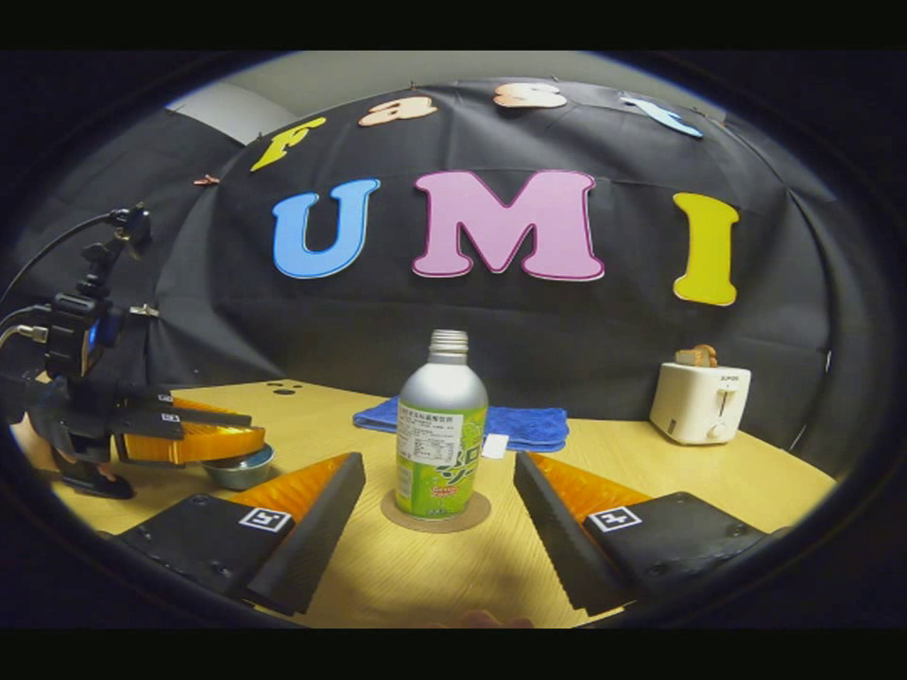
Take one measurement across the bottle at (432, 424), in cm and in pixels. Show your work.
Real size ≈ 6.4 cm
Edges: (398, 422), (484, 427)
Apparent size = √((484 - 398)² + (427 - 422)²) = 86 px
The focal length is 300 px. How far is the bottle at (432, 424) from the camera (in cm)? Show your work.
Depth = focal length × real size / apparent size = 300 × 6.4 / 86 = 22.3 cm
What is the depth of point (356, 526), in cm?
21.1
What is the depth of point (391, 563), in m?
0.16
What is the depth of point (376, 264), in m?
0.63
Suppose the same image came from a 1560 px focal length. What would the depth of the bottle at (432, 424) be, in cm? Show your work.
Depth = focal length × real size / apparent size = 1560 × 6.4 / 86 = 116.1 cm
